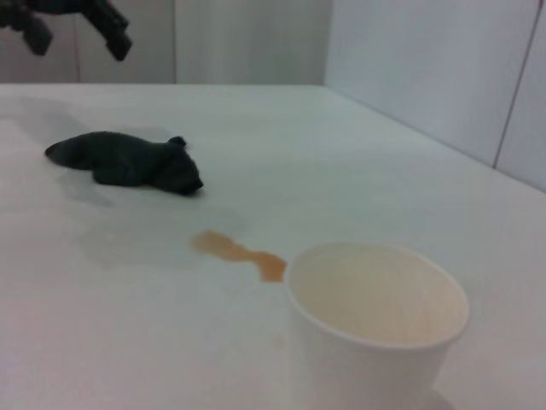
| deeper object, the rag at x=128, y=162 vs point x=171, y=376 | rag at x=128, y=162 |
| nearer the camera, point x=479, y=131 or point x=138, y=184 | point x=138, y=184 |
| point x=421, y=304 camera range (cm) | 23.2 |
| point x=373, y=142/point x=2, y=281 farther from lens | point x=373, y=142 |
